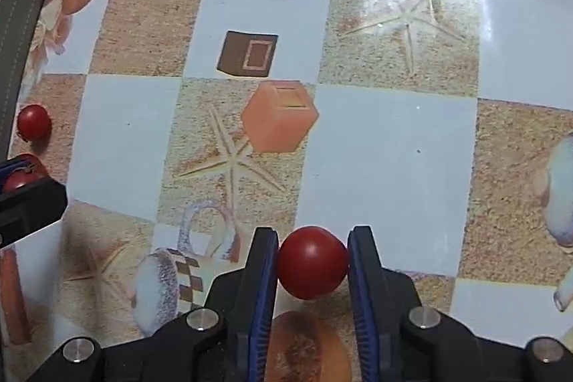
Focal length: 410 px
Operator: In the real world, how wide is the red cherry tomato seen at <311, 261>?
Robot: about 0.8 inches
Operator: So how far away from us is the red cherry tomato seen at <311, 261> in this picture?
Robot: about 4.3 inches
